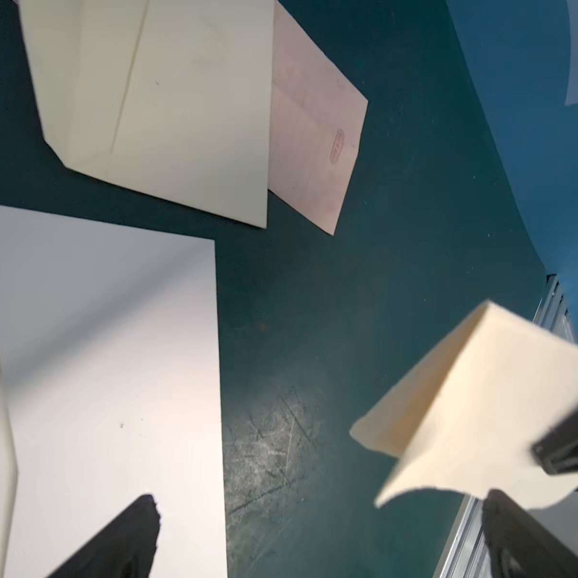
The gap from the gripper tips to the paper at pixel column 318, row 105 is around 27 cm.
